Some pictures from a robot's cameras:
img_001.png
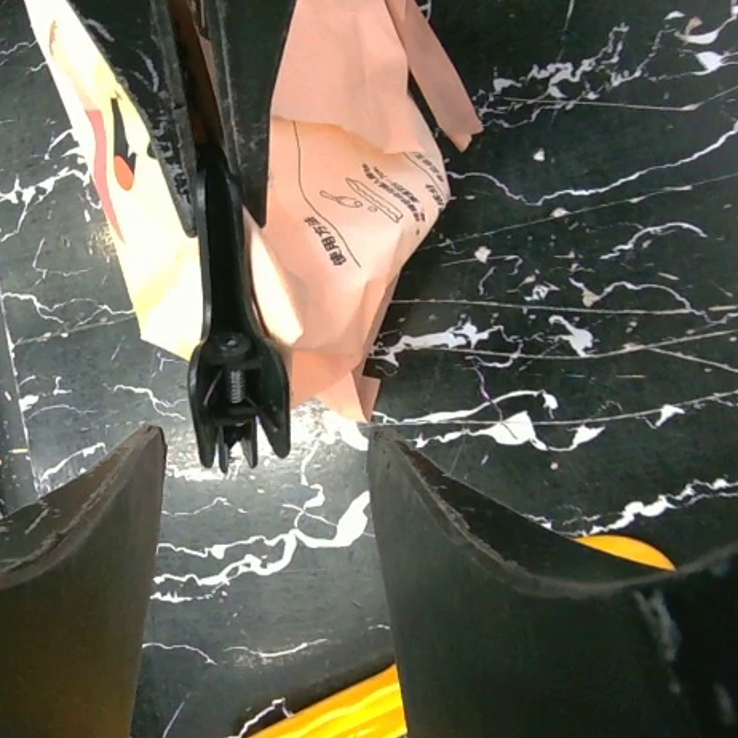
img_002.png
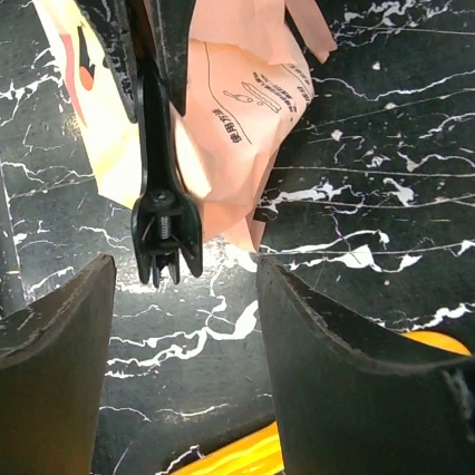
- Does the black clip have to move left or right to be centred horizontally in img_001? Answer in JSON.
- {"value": "right"}
